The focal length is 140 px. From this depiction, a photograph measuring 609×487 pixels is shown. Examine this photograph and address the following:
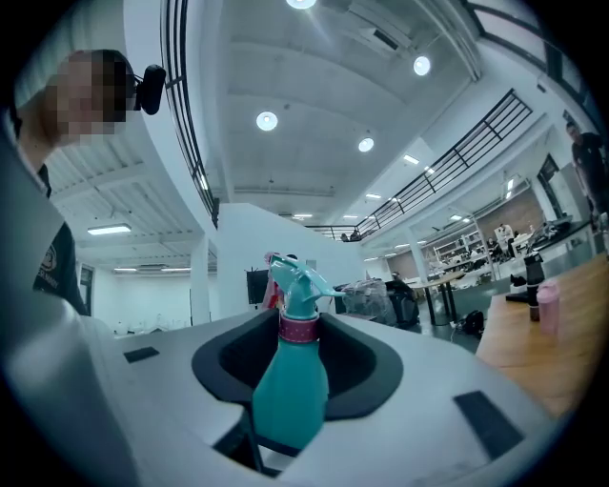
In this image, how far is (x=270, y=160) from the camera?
14.355 feet

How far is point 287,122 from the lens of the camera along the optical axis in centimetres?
332.0

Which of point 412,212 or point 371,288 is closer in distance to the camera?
point 371,288

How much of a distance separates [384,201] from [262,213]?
6.311 metres

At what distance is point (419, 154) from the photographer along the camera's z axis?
411.1 centimetres

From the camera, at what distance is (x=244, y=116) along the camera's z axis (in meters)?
2.911

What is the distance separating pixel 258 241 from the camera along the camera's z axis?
3164mm

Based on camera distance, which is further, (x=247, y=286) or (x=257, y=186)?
(x=257, y=186)

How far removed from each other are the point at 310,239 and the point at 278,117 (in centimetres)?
349.4

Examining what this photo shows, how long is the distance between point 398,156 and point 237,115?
5.546 metres

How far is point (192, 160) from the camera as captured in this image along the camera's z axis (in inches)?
75.65

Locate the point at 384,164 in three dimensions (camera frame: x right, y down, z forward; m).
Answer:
(3.132, -3.073, 4.797)

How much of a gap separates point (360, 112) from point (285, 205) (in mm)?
4689

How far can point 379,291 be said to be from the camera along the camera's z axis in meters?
2.054

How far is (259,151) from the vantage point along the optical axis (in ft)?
13.018

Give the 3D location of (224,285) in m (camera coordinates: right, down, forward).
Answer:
(-1.604, 0.849, 2.623)
